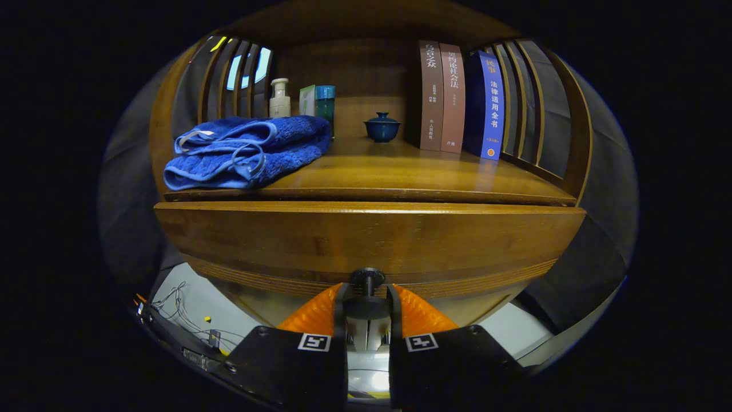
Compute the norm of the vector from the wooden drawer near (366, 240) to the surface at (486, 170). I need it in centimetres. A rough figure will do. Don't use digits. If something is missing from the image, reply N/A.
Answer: Nineteen centimetres.
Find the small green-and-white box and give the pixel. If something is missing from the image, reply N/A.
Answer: (307, 100)
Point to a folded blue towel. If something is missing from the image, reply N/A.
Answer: (246, 151)
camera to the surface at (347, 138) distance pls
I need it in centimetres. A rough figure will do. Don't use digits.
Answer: Forty-three centimetres.
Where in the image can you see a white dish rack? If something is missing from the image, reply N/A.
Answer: N/A
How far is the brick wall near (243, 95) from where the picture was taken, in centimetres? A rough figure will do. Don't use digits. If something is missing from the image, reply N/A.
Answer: N/A
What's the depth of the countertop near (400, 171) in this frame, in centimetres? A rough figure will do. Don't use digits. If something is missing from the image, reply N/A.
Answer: Seventeen centimetres.
